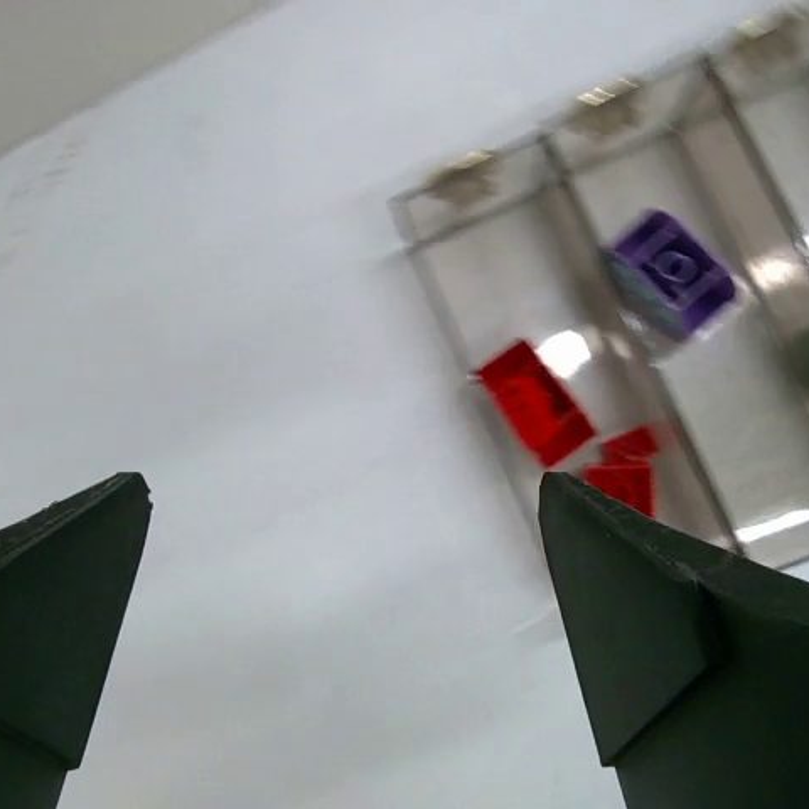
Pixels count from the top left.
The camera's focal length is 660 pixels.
**If the gripper closed right now aiming at the small red lego @ column 634, row 445, on which side of the gripper, from the camera's view, would the small red lego @ column 634, row 445 be left behind, left or right?**
right

**To blur out the purple lego @ column 675, row 282 for privacy, which half of the image can stay sharp, right or left?**
left

